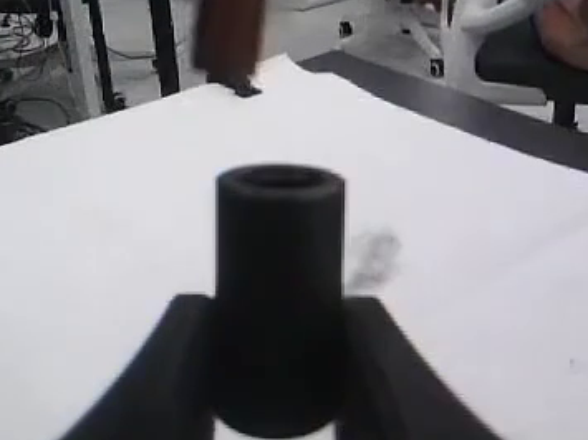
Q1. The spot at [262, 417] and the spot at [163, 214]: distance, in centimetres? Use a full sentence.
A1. The direct distance between the spot at [262, 417] and the spot at [163, 214] works out to 49.5 cm.

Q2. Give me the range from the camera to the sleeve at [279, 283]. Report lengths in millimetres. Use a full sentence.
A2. The sleeve at [279, 283] sits 109 mm from the camera.

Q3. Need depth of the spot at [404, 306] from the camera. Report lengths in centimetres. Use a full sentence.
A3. The camera sees the spot at [404, 306] at a depth of 48.6 cm.

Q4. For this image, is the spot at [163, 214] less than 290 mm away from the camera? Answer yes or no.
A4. no

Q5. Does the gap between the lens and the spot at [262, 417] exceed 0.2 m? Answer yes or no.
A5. no

